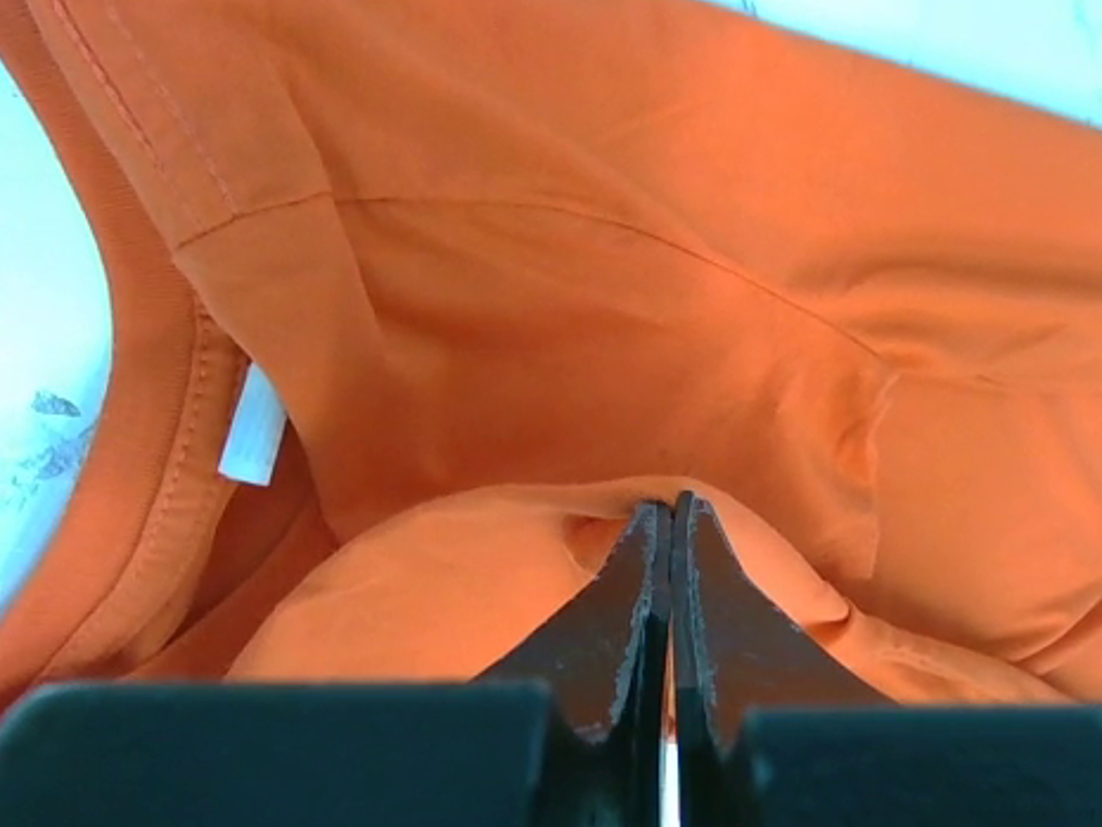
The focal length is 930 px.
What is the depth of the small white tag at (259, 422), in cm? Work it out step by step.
Physical size ≈ 2.2 cm
Edges: (242, 482), (271, 385)
Apparent size = √((271 - 242)² + (482 - 385)²) = 101 px
Distance = focal length · physical size / apparent size = 930 · 2.2 / 101 = 20.3 cm
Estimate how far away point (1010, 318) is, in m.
0.317
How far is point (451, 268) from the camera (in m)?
0.221
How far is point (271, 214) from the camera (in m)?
0.184
